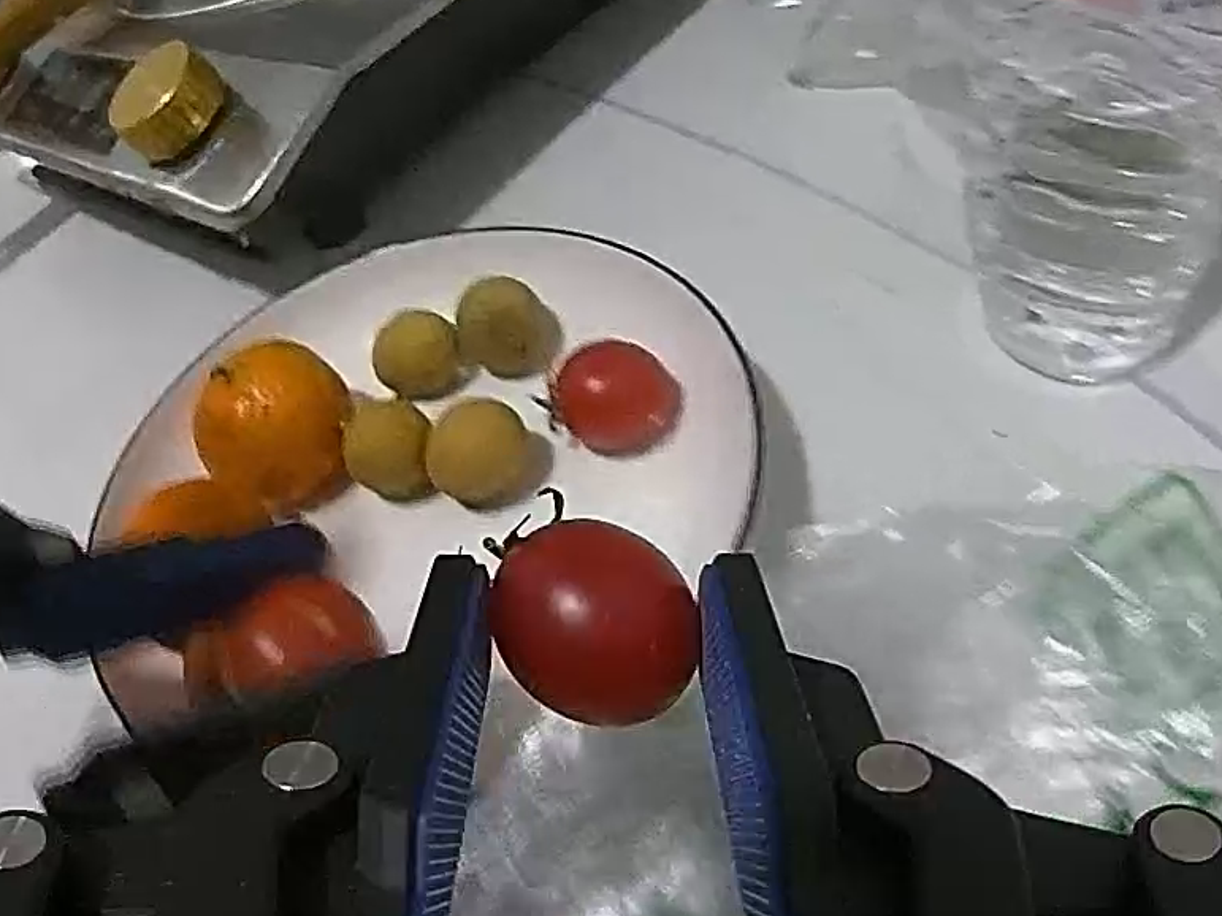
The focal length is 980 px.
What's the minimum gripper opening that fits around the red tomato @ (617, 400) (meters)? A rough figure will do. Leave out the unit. 0.03
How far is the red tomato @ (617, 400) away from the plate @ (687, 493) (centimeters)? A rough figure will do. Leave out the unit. 3
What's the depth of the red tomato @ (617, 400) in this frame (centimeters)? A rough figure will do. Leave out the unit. 24
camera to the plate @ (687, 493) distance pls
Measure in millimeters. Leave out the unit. 222
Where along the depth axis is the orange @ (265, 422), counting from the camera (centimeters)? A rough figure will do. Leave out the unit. 24
